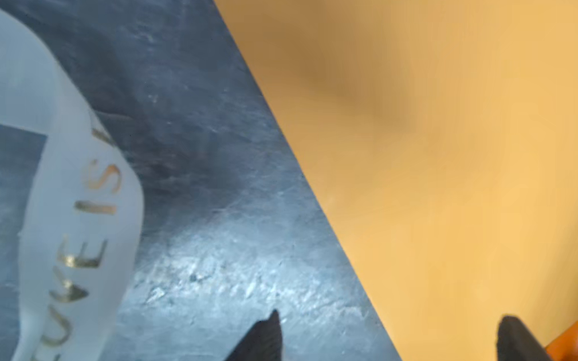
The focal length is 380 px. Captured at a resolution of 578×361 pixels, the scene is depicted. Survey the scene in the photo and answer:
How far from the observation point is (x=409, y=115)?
13.7 centimetres

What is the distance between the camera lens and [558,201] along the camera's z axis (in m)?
0.18

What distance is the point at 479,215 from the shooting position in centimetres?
16.3

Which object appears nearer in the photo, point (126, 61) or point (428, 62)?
point (126, 61)

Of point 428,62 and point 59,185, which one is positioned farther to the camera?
point 428,62

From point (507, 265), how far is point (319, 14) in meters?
0.15

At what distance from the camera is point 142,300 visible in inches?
5.29

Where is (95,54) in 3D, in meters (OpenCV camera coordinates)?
(-0.047, -0.031, 0.107)

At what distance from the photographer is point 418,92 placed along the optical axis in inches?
5.29

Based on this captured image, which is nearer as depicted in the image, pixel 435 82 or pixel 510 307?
pixel 435 82

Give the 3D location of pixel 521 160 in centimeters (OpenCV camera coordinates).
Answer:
(10.6, -0.8, 16.0)

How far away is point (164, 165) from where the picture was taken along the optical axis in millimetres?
122

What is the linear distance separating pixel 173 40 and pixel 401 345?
14.5cm

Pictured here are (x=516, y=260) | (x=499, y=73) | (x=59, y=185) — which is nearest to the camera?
(x=59, y=185)

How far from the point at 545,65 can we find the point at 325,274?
12.5 centimetres

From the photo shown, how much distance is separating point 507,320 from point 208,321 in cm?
9.4

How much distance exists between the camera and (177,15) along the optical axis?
0.355 feet

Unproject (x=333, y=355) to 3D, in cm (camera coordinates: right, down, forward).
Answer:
(2.0, 6.4, 16.4)

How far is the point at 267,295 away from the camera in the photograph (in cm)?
14.6

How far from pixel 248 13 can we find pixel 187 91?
0.088 ft

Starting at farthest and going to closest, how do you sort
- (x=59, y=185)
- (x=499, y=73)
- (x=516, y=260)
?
(x=516, y=260) > (x=499, y=73) > (x=59, y=185)

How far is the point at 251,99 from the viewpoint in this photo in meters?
0.12

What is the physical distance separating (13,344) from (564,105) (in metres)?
0.21
